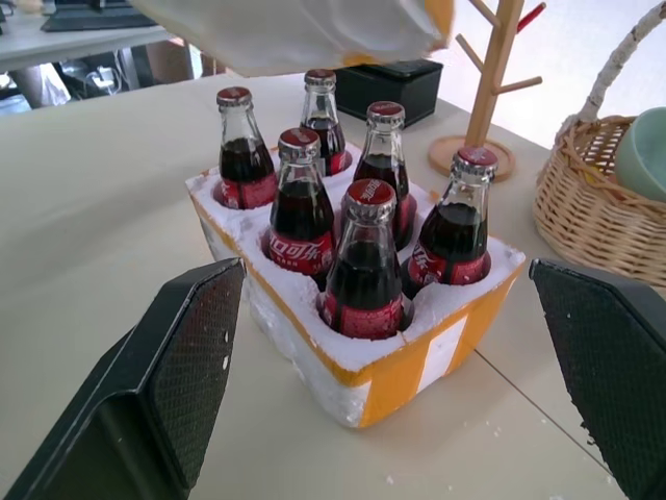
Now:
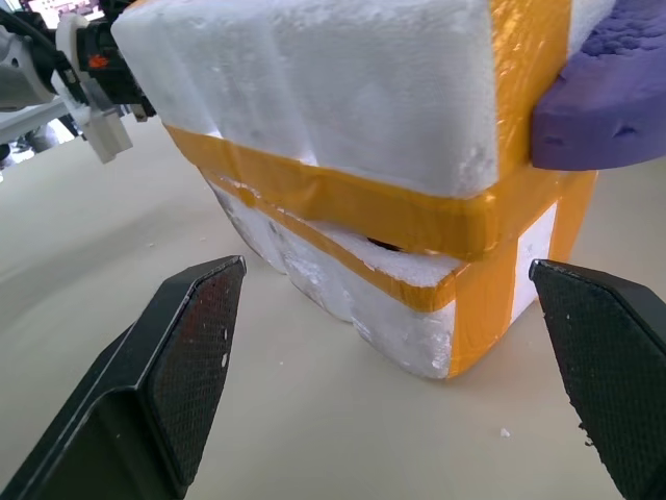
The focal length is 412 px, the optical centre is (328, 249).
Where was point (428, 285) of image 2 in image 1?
[352, 370]
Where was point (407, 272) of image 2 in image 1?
[340, 355]
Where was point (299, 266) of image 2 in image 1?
[259, 308]
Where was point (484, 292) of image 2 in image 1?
[396, 375]
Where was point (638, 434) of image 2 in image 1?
on the gripper
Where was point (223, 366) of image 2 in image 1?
on the gripper
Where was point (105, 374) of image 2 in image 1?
on the gripper
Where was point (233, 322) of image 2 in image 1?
on the gripper
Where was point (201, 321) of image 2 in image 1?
on the gripper
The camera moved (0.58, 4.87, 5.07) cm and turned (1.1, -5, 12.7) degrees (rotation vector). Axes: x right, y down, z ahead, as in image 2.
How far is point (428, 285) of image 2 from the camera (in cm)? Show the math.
Same point in image 1: (352, 370)
Lens distortion: small
Corrected for the turn = (352, 370) rotated by (-1.1, 5, -12.7) degrees = (416, 368)
Shift in y = 368 - 285 = 83 px
Pixels from centre = 368 - 249 = 119 px
Depth = (focal length · move down - pixels from centre · move ahead) / shift = (412 · 4.87 - 119 · 5.07) / 83 = (2006.44 - 603.33) / 83 = 1403.11 / 83 = 16.9 cm
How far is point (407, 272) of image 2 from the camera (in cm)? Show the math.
Same point in image 1: (340, 355)
Lens distortion: small
Corrected for the turn = (340, 355) rotated by (-1.1, 5, -12.7) degrees = (400, 355)
Shift in y = 355 - 272 = 83 px
Pixels from centre = 355 - 249 = 106 px
Depth = (focal length · move down - pixels from centre · move ahead) / shift = (412 · 4.87 - 106 · 5.07) / 83 = (2006.44 - 537.42) / 83 = 1469.02 / 83 = 17.7 cm
